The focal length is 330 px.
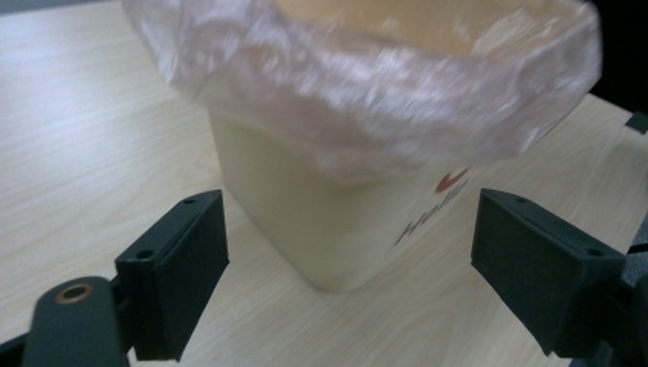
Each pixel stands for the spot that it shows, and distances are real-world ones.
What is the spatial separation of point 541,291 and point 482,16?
0.178 m

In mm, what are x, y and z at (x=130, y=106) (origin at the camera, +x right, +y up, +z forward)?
(-173, 69, 294)

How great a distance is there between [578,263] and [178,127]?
0.286 metres

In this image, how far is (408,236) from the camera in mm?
197

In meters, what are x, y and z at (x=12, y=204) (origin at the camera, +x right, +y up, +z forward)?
(-0.202, -0.013, 0.214)

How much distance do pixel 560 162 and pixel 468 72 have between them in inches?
11.13

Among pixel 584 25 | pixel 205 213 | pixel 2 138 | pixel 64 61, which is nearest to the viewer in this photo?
pixel 205 213

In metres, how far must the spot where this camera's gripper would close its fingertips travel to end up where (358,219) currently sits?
0.029

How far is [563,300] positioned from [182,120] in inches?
11.49

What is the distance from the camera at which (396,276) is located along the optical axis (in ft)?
0.697

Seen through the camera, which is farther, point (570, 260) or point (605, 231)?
point (605, 231)

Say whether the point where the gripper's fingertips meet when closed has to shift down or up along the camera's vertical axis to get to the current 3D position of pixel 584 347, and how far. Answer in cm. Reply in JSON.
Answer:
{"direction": "down", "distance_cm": 2.7}

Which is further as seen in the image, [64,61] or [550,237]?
[64,61]

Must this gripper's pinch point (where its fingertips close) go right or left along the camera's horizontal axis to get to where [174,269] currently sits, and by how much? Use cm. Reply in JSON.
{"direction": "left", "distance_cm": 4.2}

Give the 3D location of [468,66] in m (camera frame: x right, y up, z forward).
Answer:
(0.043, 0.035, 0.097)

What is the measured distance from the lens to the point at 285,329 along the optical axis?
0.599 feet

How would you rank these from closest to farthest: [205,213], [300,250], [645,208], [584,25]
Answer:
1. [205,213]
2. [584,25]
3. [300,250]
4. [645,208]

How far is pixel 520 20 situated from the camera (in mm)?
178

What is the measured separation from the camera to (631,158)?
0.332 metres

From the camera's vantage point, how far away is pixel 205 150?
267 mm

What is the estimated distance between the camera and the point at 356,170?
0.108 metres

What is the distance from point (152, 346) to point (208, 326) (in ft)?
0.394

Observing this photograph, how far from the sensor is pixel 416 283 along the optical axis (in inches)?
8.28

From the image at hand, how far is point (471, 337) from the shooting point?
192mm

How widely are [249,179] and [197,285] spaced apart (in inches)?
4.56

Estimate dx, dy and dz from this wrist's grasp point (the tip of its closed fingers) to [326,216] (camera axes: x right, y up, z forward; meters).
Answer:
(-0.009, -0.007, 0.033)
